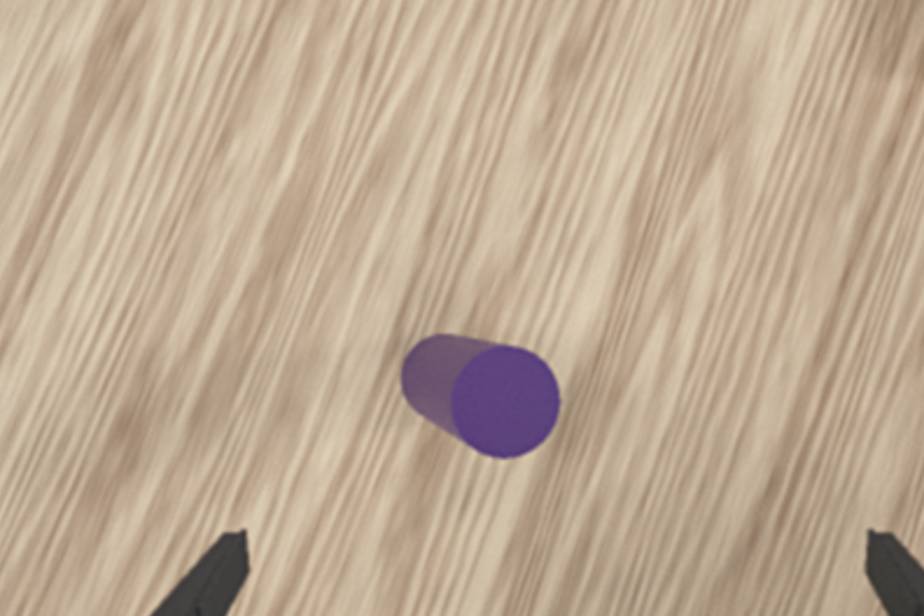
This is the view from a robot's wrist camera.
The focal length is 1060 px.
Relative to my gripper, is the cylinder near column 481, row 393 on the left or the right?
left
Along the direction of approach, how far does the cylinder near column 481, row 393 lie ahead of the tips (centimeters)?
11
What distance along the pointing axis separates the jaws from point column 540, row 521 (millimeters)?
186
